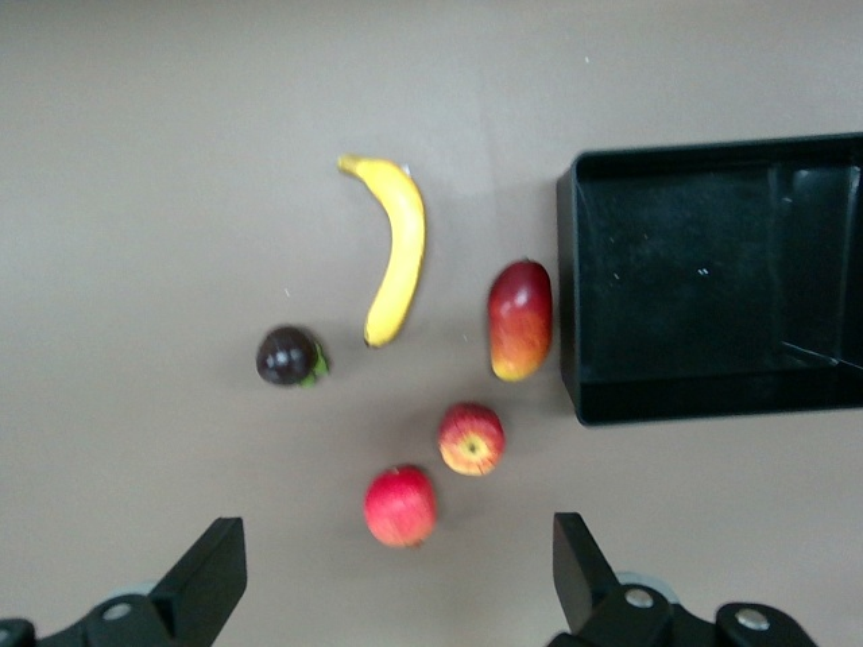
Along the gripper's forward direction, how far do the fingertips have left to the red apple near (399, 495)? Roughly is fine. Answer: 36 cm
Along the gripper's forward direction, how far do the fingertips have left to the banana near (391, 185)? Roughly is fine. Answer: 35 cm
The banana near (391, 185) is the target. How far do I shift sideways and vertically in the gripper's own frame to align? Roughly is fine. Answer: left by 3 cm and up by 17 cm
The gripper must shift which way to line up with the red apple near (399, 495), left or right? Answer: left
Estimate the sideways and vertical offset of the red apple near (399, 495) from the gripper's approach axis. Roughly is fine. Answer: left by 3 cm and down by 14 cm
